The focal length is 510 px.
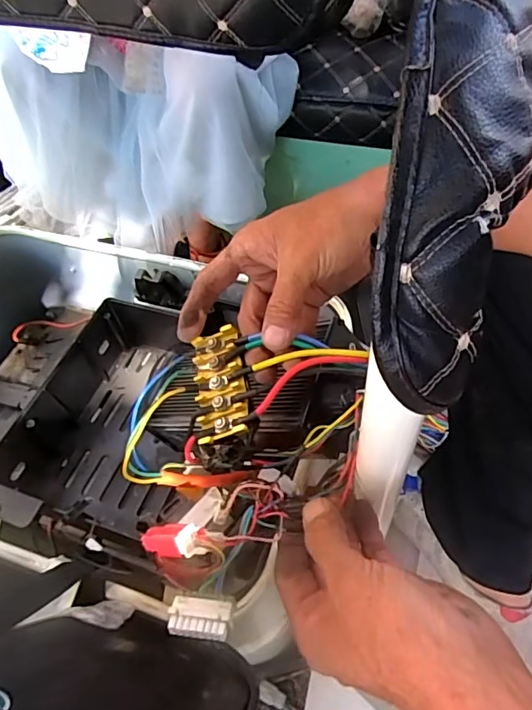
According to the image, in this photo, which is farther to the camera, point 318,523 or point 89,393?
point 89,393

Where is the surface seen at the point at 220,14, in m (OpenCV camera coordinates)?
(-0.029, -0.216, 0.312)

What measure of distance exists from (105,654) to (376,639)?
0.164 metres

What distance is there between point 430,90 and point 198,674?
34.0cm

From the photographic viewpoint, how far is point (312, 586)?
32.1cm

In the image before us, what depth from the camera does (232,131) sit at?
594 millimetres

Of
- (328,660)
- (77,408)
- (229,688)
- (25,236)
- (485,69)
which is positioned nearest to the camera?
(485,69)

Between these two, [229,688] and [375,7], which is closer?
[229,688]

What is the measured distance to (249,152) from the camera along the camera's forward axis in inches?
24.87

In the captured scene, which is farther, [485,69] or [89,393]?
[89,393]

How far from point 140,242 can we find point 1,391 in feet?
0.816

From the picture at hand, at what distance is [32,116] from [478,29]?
0.561m

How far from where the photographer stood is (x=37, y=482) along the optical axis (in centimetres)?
51.2

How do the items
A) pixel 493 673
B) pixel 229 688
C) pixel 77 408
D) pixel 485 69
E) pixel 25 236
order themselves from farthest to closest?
pixel 25 236, pixel 77 408, pixel 229 688, pixel 493 673, pixel 485 69

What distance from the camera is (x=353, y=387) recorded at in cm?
38.2

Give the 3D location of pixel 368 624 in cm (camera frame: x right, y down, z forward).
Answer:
(5.0, 13.0, 25.9)

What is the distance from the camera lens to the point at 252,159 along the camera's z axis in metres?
0.638

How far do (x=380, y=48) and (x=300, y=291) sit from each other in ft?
1.463

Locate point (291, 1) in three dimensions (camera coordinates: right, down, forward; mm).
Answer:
(15, -207, 283)

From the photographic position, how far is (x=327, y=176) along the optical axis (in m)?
0.746

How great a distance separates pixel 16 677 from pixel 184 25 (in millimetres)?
384

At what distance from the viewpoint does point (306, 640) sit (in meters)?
0.295

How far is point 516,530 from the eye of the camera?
54.3 cm
